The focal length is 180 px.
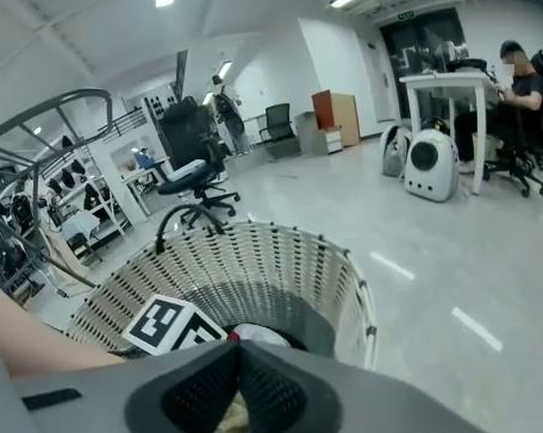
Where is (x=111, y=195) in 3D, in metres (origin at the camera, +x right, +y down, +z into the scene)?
(-2.721, -0.494, 2.406)

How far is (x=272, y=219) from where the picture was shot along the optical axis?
4.171 ft

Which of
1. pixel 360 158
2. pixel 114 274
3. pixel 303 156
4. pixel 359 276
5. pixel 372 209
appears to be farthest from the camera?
pixel 303 156

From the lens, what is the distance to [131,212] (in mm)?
2686

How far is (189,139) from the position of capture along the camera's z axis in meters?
1.589

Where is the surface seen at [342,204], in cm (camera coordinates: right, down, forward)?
(48.5, -9.4, 122.9)

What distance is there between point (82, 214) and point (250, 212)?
2215mm

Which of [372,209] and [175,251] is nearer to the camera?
[175,251]

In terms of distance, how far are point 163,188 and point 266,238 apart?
1.382 meters

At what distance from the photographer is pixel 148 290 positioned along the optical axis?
0.274 metres

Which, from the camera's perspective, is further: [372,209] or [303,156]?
[303,156]

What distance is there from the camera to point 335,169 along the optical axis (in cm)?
204.2

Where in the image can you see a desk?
(455, 82)

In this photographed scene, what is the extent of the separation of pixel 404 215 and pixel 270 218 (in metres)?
0.839

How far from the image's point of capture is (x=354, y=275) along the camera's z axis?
0.168 metres

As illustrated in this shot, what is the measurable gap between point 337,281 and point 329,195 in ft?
4.207

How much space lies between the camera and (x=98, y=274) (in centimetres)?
131.1

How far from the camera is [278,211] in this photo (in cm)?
138.1
